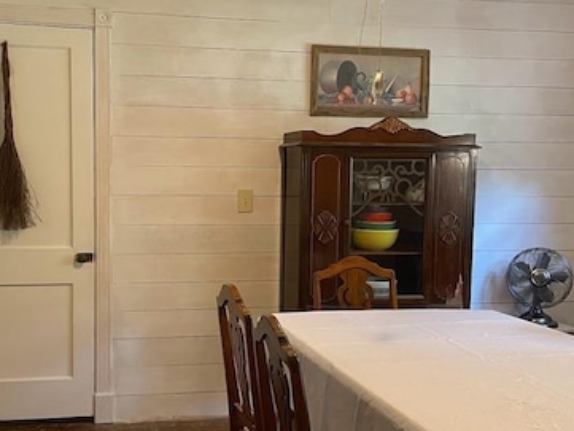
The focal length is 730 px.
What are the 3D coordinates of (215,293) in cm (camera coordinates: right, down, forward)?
(-38, 42, 386)

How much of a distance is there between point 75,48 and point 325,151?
53.1 inches

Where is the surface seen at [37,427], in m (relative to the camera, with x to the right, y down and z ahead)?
(-1.28, 1.09, 3.62)

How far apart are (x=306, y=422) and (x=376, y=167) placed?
223 cm

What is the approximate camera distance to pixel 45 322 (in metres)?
3.65

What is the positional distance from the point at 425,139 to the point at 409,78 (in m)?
0.54

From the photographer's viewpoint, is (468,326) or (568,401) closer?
(568,401)

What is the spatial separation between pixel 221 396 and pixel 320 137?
1.49 m

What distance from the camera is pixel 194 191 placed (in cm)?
380

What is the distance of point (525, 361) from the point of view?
215 centimetres

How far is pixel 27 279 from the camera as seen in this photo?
361 cm

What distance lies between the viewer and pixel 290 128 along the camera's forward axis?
392 cm

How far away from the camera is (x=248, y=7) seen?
12.6ft

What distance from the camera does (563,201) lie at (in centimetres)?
436

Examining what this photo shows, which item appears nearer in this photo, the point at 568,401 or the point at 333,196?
the point at 568,401

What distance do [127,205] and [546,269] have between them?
224 centimetres

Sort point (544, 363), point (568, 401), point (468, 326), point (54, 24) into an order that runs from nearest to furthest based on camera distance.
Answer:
point (568, 401)
point (544, 363)
point (468, 326)
point (54, 24)

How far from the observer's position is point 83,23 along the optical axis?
11.8ft

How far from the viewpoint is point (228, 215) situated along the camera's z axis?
12.7 ft

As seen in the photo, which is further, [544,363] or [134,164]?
[134,164]

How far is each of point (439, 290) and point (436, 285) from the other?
3 cm

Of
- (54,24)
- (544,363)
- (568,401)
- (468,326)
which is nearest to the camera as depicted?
(568,401)

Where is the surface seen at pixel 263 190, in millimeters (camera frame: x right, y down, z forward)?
(-130, -134, 3897)
